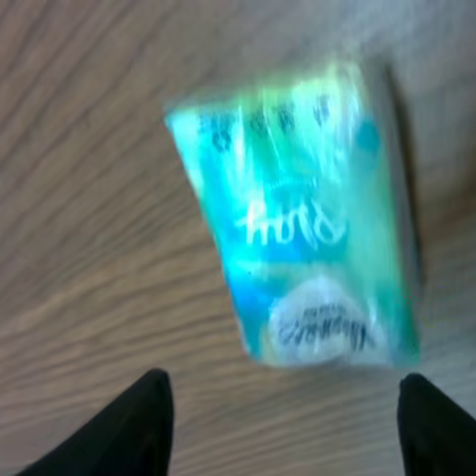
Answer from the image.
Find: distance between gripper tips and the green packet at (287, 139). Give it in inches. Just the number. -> 2.2
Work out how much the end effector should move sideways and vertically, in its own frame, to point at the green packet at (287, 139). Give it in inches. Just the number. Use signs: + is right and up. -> [-0.1, 2.0]
